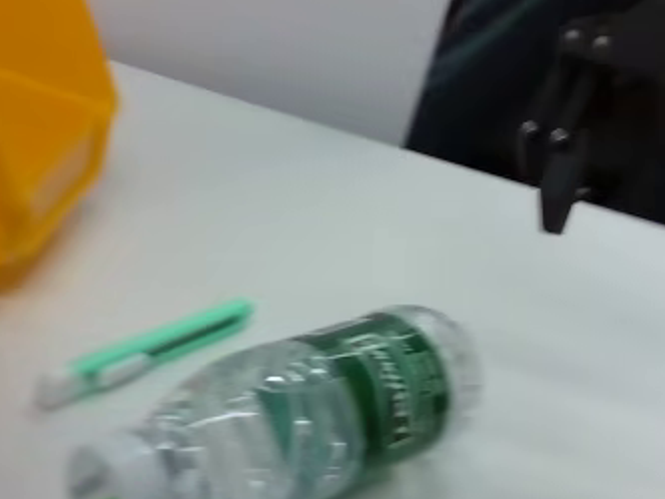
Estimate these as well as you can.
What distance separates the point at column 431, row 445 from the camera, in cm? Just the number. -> 46.5
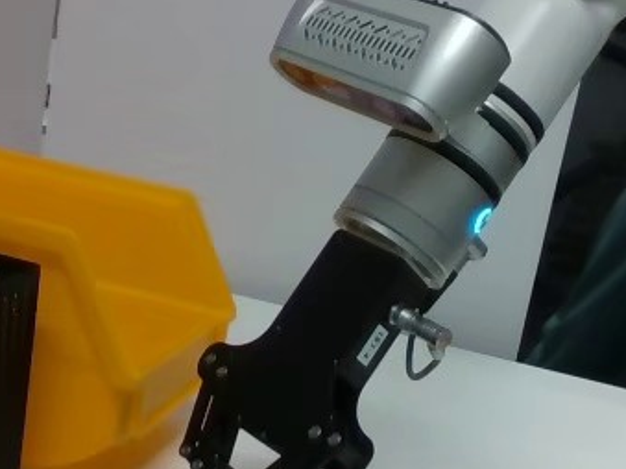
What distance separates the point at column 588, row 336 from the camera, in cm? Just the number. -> 174.2
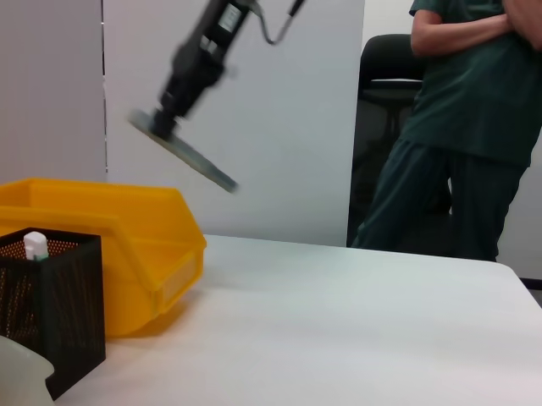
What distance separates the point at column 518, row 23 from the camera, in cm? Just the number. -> 129.6
